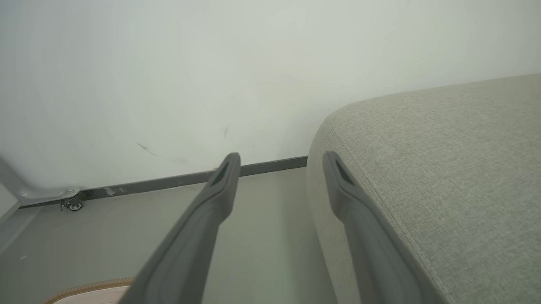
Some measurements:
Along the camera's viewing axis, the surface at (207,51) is 52.4 cm out.
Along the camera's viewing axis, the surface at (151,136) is 65.1 cm out.
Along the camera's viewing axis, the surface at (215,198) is 8.3 cm out.
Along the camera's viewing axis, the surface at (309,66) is 56.4 cm out.
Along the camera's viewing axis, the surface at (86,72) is 52.7 cm out.
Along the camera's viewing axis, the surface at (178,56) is 52.5 cm out.
